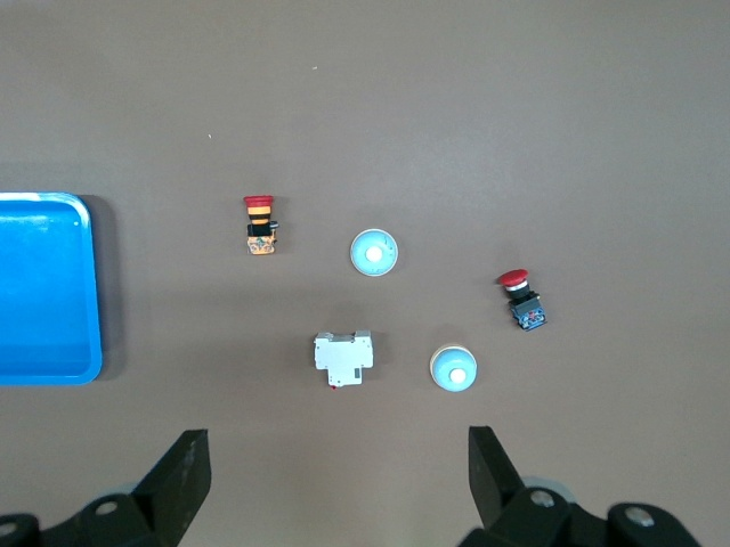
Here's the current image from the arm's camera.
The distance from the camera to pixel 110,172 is 597 mm.
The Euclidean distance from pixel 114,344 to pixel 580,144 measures 702 mm.
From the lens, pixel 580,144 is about 580 mm away.
